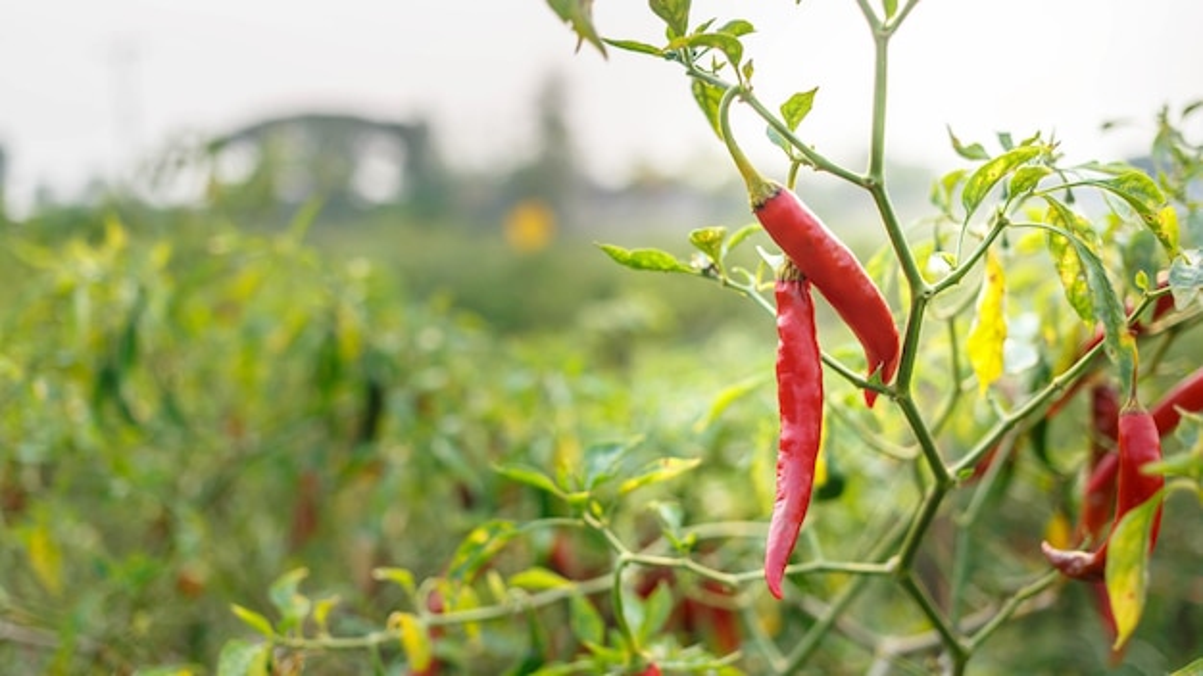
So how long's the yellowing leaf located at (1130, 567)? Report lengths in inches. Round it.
Roughly 2 in.
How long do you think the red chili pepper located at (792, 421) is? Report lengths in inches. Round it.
Somewhere around 4 in.
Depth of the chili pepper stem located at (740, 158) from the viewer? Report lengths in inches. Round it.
19 in.
